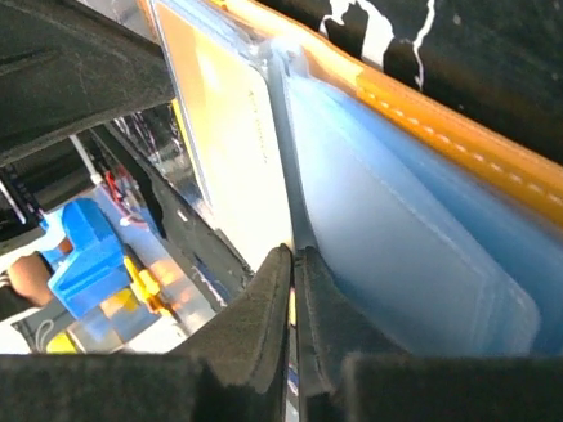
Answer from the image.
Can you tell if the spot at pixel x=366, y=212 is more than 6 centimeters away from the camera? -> Yes.
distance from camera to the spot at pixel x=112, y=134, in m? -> It's about 0.394 meters away.
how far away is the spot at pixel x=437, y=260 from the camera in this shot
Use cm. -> 9.2 centimeters, roughly.
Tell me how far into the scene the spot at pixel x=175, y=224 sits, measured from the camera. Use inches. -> That's 14.8 inches.
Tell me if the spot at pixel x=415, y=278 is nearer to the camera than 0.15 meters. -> Yes.
